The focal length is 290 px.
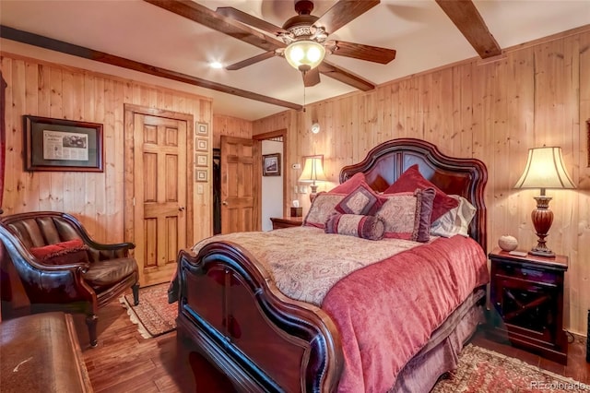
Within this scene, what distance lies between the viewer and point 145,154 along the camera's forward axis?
12.0 feet

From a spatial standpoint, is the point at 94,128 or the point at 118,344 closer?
the point at 118,344

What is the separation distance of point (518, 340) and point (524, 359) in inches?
6.3

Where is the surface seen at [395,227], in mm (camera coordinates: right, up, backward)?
(846, -261, -2430)

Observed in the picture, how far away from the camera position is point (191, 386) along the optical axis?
1845 millimetres

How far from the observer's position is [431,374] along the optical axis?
1.70m

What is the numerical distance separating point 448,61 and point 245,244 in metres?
2.75

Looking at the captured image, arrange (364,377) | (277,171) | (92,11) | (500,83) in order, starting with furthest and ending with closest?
(277,171) → (500,83) → (92,11) → (364,377)

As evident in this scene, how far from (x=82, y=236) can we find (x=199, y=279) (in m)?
1.67

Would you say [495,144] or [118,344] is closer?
[118,344]

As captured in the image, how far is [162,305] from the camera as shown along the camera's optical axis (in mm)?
3053

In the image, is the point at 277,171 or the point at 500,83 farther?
the point at 277,171

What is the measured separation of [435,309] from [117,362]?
2.21 m

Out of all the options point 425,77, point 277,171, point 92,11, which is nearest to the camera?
point 92,11

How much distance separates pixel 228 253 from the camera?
1.71 m

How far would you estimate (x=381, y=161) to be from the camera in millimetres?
3502

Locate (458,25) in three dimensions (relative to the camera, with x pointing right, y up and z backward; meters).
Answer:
(1.21, 1.26, -2.12)

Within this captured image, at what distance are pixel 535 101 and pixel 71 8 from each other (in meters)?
3.83

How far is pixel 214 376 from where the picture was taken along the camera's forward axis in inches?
76.2

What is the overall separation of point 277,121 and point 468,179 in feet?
10.6

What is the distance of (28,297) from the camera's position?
2217 mm

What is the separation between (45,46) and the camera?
2510 mm

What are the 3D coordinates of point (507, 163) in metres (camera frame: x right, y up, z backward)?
(2.01, 0.31, -2.72)
